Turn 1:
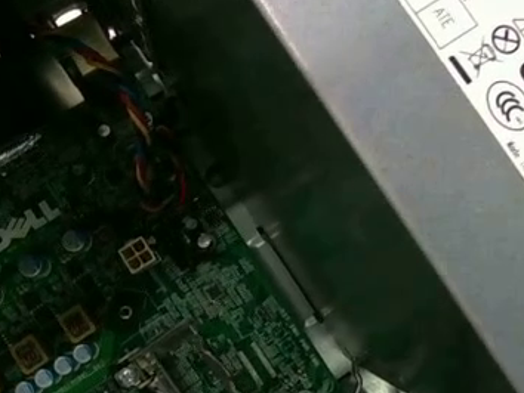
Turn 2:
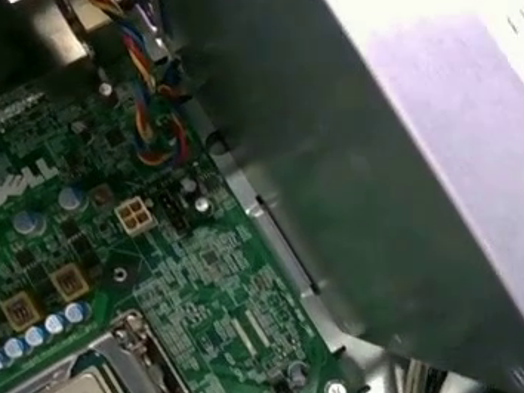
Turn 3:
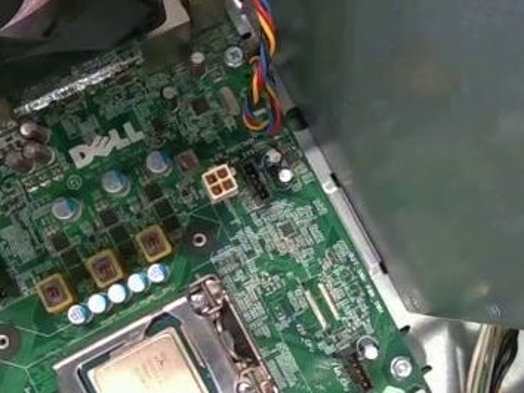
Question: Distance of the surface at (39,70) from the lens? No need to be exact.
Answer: 17 centimetres

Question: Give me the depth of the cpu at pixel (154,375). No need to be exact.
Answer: 20 centimetres

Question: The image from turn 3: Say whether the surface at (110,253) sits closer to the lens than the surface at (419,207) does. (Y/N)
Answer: N

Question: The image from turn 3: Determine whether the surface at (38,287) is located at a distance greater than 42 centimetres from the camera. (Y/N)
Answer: N

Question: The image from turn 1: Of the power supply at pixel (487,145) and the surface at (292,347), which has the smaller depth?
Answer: the power supply at pixel (487,145)

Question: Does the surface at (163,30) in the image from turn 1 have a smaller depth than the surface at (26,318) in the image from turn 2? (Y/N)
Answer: Y

